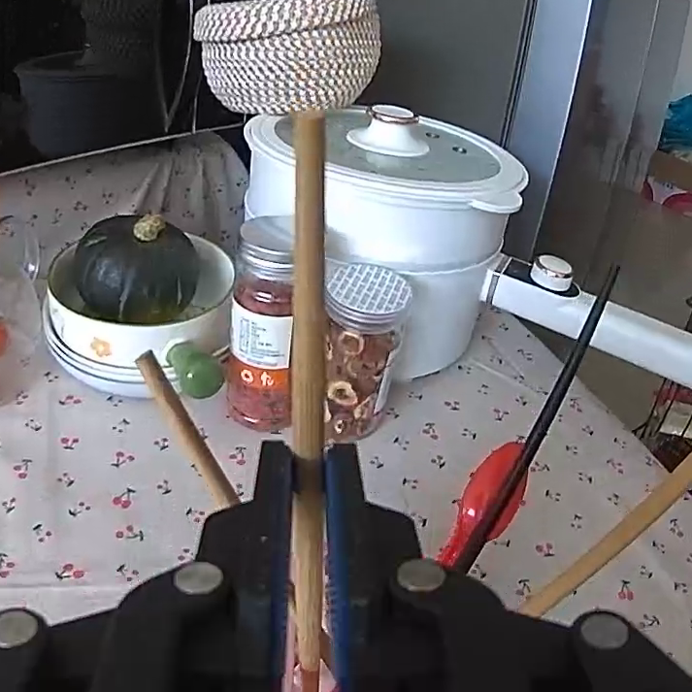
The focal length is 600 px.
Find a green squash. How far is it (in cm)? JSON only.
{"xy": [136, 267], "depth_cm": 42.1}
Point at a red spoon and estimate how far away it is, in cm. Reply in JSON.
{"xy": [491, 473], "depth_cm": 22.5}
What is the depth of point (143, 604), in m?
0.072
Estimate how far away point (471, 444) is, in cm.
44.5
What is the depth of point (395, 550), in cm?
8.6
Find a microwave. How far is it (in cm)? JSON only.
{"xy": [39, 13], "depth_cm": 43.8}
